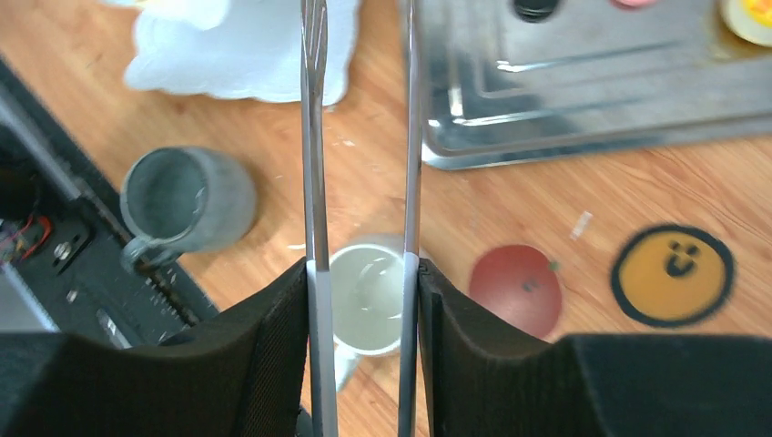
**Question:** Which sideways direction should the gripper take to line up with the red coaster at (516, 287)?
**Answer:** right

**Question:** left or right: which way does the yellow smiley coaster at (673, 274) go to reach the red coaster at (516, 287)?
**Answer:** left

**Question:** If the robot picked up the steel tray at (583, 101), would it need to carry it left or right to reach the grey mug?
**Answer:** left

